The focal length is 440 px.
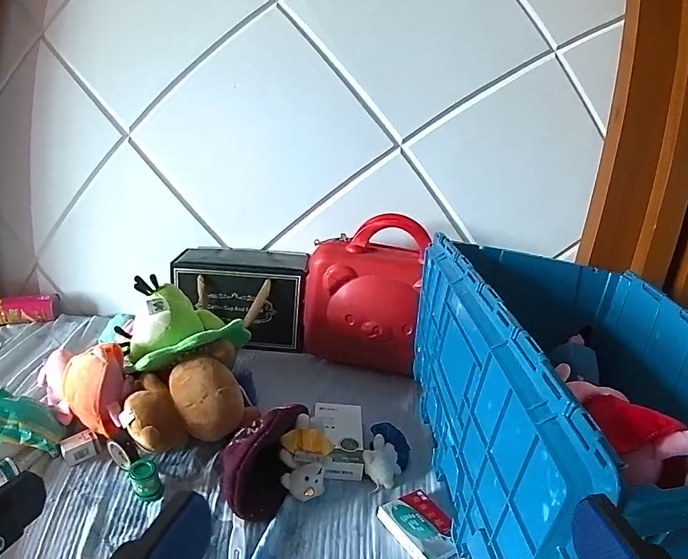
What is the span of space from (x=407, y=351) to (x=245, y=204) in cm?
46.8

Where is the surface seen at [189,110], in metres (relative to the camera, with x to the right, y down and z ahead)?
(-0.336, -0.377, 0.866)

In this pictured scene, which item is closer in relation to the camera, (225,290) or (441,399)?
(441,399)

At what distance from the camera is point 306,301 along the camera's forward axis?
33.50 inches

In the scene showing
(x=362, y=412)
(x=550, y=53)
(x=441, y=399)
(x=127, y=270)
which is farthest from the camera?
(x=127, y=270)

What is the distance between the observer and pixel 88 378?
549 mm

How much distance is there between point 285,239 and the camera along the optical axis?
96.4cm

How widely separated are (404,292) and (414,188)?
0.270 m

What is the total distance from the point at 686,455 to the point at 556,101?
84.0cm

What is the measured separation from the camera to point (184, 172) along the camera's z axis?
35.88 inches

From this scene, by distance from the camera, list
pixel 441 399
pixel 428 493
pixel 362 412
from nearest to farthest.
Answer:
pixel 441 399
pixel 428 493
pixel 362 412

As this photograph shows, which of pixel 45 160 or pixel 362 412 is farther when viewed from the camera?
pixel 45 160

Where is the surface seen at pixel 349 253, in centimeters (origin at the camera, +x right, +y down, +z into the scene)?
(1.0, -4.8, 81.1)

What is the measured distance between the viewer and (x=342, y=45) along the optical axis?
0.827 meters

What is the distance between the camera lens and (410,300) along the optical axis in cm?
78.0

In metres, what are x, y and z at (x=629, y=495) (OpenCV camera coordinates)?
(0.164, 0.117, 0.189)

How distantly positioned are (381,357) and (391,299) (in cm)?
12.0

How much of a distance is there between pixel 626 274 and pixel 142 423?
2.845ft

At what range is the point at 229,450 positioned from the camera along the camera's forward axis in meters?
0.503

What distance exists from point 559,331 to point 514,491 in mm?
558

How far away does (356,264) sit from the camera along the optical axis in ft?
2.623

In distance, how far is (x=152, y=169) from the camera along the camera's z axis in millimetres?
905

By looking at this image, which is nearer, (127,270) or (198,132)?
(198,132)
